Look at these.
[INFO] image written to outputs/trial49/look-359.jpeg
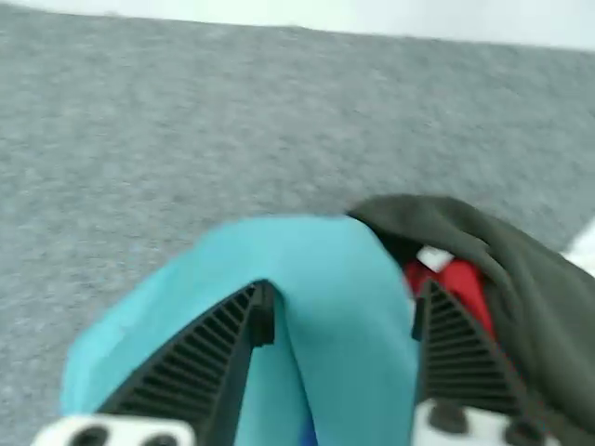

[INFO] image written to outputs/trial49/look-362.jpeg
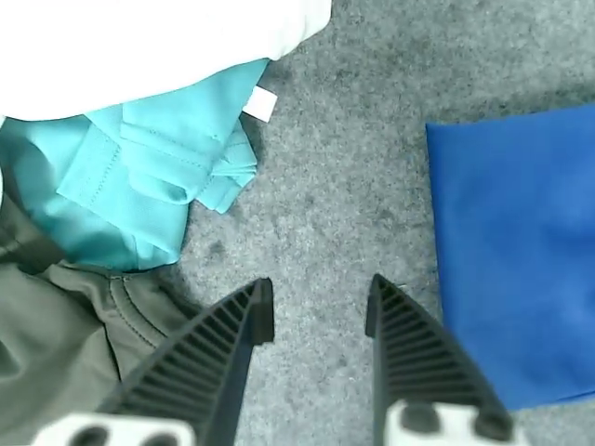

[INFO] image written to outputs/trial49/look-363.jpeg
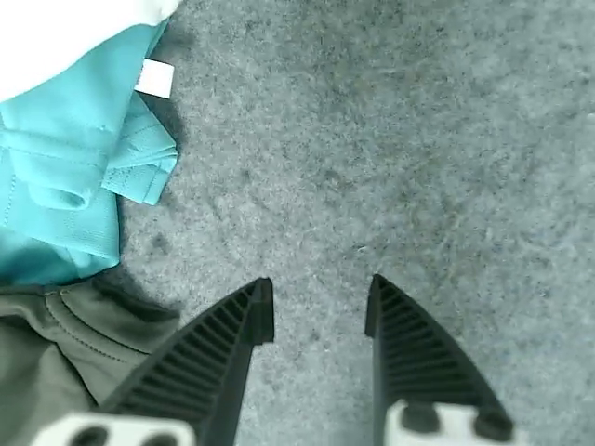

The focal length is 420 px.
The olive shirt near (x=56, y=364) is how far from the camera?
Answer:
Approx. 220 mm.
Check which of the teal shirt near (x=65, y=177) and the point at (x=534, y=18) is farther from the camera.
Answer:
The point at (x=534, y=18).
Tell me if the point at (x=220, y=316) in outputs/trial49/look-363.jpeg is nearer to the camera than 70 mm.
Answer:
No.
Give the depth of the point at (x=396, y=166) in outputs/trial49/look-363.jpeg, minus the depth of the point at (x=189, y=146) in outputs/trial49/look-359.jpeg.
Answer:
-138 mm.
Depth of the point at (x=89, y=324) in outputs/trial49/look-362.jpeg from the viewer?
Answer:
Approx. 218 mm.
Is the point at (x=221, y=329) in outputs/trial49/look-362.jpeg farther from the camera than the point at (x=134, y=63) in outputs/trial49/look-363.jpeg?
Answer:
No.
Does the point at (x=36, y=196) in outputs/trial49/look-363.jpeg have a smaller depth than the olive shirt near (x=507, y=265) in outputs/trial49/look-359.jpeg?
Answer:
Yes.
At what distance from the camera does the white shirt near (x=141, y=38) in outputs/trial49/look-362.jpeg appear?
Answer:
Approx. 153 mm.
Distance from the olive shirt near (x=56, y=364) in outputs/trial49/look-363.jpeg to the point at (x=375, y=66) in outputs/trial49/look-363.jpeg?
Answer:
Approx. 222 mm.
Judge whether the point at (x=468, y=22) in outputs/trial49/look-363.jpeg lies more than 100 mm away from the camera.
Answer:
Yes.
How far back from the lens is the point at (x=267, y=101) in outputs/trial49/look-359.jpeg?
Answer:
Approx. 369 mm.
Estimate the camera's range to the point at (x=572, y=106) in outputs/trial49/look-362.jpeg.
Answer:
Approx. 226 mm.
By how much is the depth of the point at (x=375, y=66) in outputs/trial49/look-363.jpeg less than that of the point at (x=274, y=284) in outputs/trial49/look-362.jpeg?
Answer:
45 mm.
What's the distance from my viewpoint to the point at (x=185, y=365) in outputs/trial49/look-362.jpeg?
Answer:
Approx. 93 mm.
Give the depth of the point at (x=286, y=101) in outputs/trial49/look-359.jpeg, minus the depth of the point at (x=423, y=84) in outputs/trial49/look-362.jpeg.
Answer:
142 mm.
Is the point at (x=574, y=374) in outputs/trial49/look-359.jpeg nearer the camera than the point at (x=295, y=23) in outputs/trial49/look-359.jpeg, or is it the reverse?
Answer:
The point at (x=574, y=374) in outputs/trial49/look-359.jpeg.
